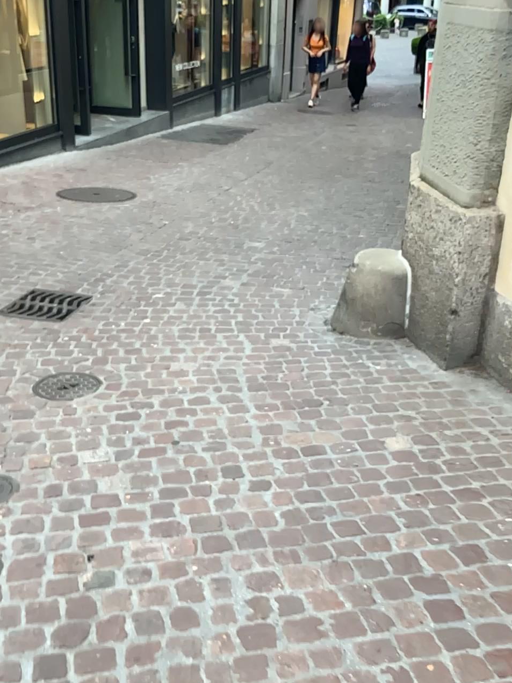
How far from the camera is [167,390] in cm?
367

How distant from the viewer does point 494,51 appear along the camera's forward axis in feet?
11.5

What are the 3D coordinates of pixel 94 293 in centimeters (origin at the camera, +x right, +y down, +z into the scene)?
(-93, -28, 496)

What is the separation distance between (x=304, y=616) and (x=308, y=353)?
76.5 inches

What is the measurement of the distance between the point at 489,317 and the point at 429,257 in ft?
1.41

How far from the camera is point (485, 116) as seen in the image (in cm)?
362

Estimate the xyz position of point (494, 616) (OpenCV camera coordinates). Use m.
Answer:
(0.62, 0.72, 2.27)

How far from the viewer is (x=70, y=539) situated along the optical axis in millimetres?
2598

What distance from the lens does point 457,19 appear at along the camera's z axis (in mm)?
3678

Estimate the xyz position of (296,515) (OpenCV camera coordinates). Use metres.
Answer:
(0.13, 0.55, 2.75)

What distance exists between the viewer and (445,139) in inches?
154

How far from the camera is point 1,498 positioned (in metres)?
2.81

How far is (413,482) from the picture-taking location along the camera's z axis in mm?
2946

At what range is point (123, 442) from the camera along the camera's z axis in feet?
10.5

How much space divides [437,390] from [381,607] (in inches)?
60.6

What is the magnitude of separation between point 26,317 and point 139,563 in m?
2.37
